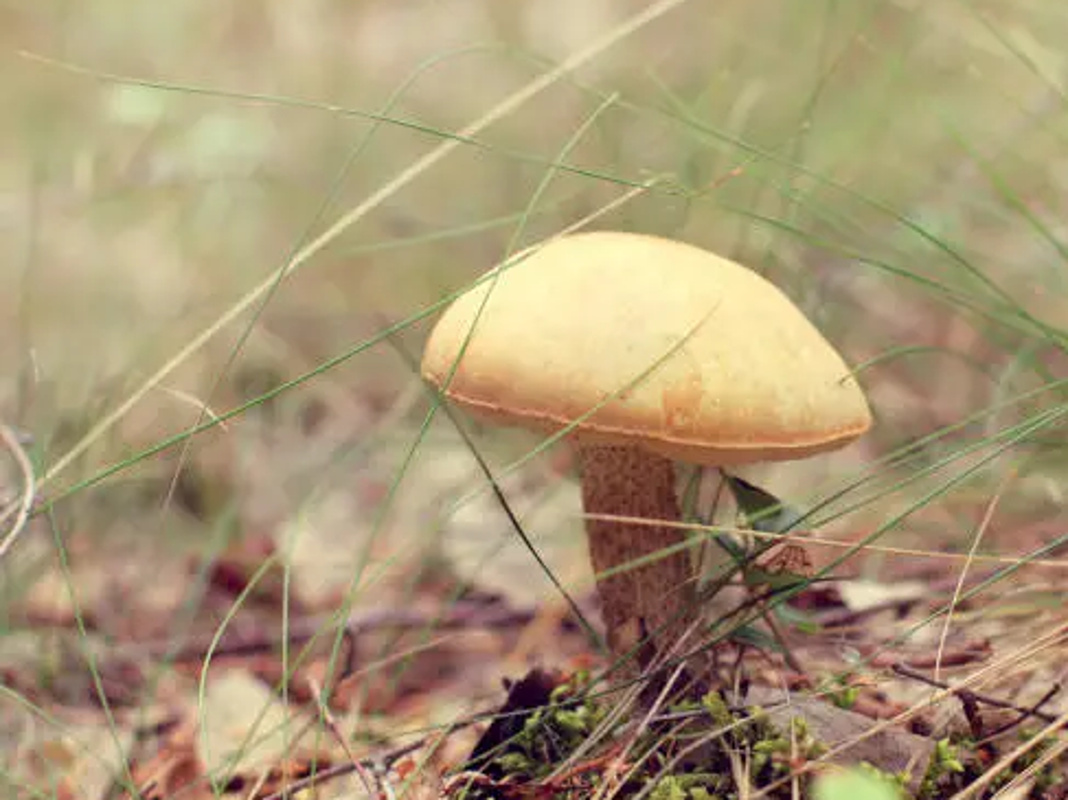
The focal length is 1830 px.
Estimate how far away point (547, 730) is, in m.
0.343
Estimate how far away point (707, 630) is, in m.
0.359
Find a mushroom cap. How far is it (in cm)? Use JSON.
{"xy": [648, 351], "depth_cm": 32.3}
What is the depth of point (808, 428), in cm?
33.2
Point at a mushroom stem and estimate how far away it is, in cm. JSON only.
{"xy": [617, 544], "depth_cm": 37.0}
